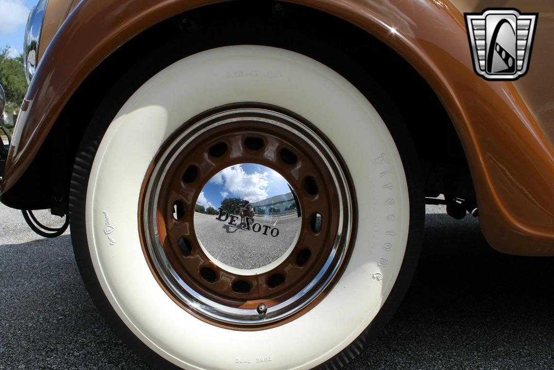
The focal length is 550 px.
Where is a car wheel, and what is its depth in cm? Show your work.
Location: (268, 272)
Edge pixels: (72, 183), (419, 245)
Size in the image = sqrt((419 - 72)^2 + (245 - 183)^2) = 352 px
Physical size: about 72.8 cm
Depth = focal length * physical size / size in the image = 550 * 72.8 / 352 = 113.8 cm
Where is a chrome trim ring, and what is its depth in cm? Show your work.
Location: (307, 288)
Edge pixels: (227, 323), (266, 108)
Size in the image = sqrt((266 - 227)^2 + (323 - 108)^2) = 219 px
Physical size: about 46.0 cm
Depth = focal length * physical size / size in the image = 550 * 46.0 / 219 = 115.5 cm
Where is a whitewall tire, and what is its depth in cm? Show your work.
Location: (135, 273)
Edge pixels: (70, 201), (419, 236)
Size in the image = sqrt((419 - 70)^2 + (236 - 201)^2) = 351 px
Physical size: about 71.6 cm
Depth = focal length * physical size / size in the image = 550 * 71.6 / 351 = 112.2 cm
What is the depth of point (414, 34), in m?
1.020
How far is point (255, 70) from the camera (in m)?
1.089
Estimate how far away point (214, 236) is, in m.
1.170
